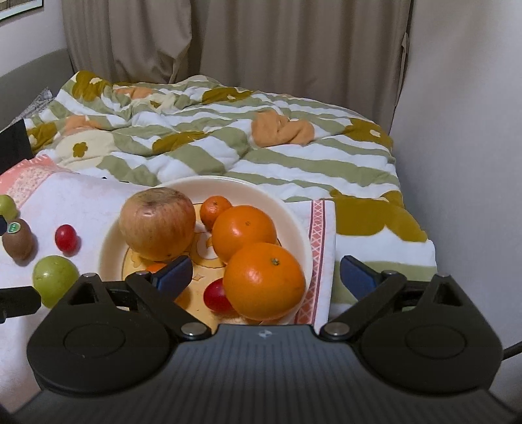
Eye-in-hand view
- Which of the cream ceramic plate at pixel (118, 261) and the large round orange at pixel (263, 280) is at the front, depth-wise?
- The large round orange.
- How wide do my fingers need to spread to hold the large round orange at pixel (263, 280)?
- Roughly 0.054 m.
